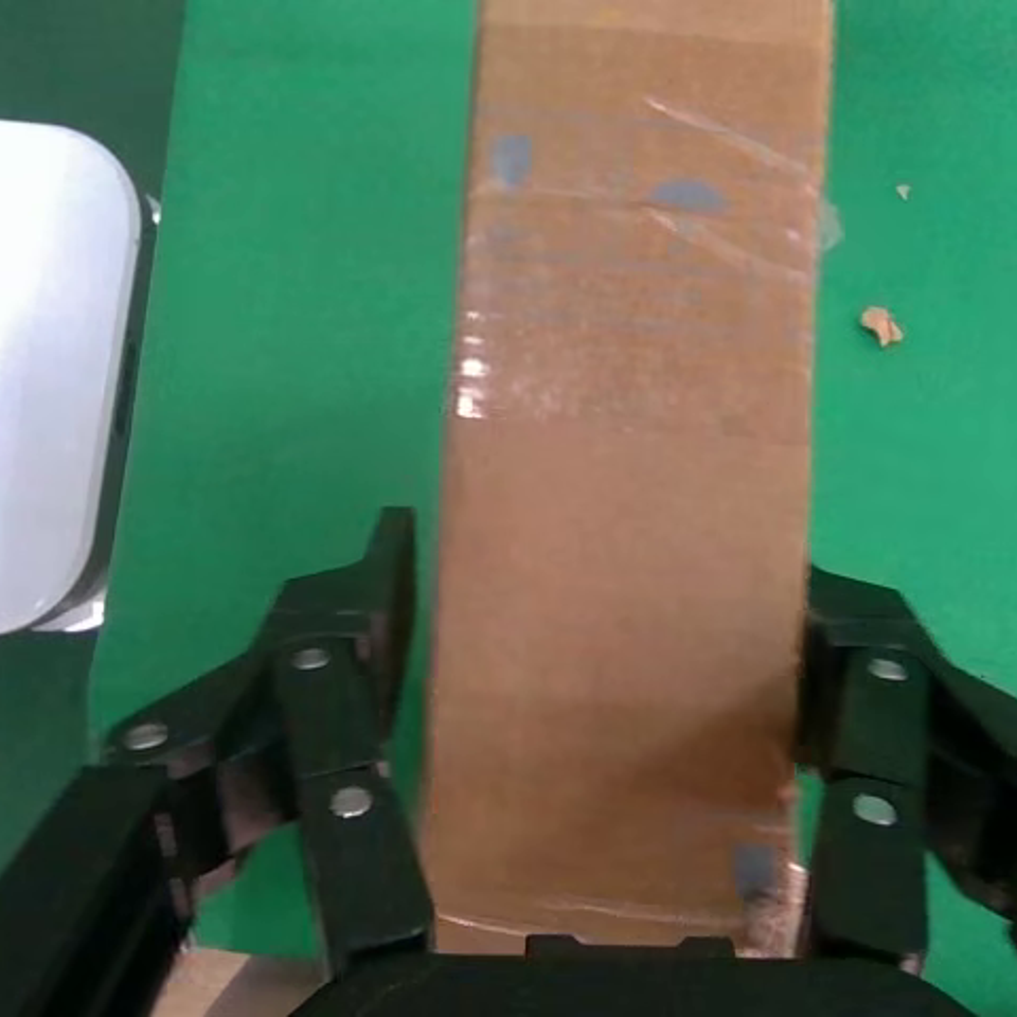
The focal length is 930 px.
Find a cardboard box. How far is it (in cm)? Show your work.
Location: (626, 456)
Edge pixels: (446, 463), (808, 485)
Apparent span = √((808 − 446)² + (485 − 463)²) = 363 px
True span ≈ 4.9 cm
Depth = focal length × true span / apparent span = 930 × 4.9 / 363 = 12.6 cm
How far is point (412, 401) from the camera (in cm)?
30.7
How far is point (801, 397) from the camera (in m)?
0.12
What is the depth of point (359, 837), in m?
0.09
